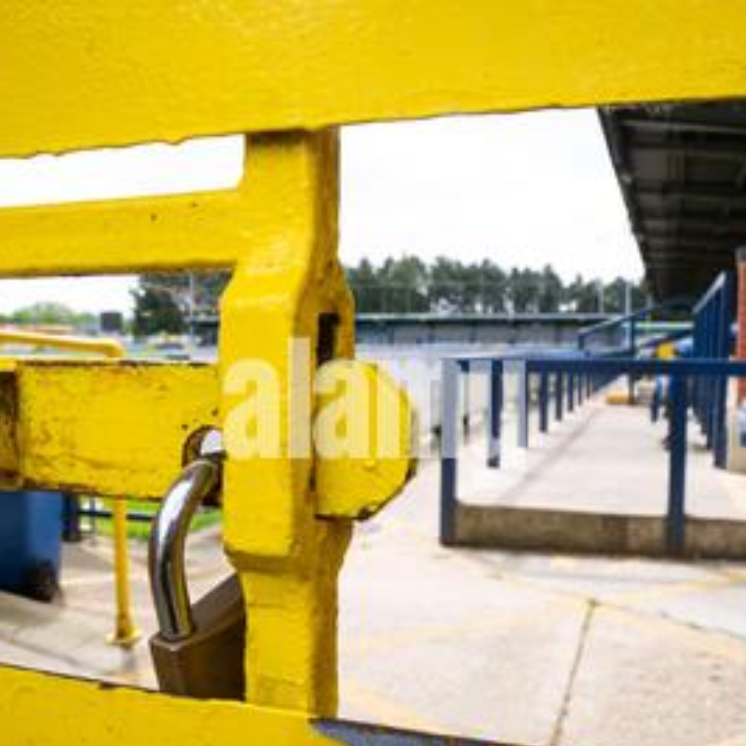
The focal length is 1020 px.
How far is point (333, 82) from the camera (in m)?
1.400
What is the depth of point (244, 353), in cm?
141.8
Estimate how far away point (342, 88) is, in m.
1.397
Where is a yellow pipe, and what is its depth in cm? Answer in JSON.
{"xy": [118, 504], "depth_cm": 389.9}
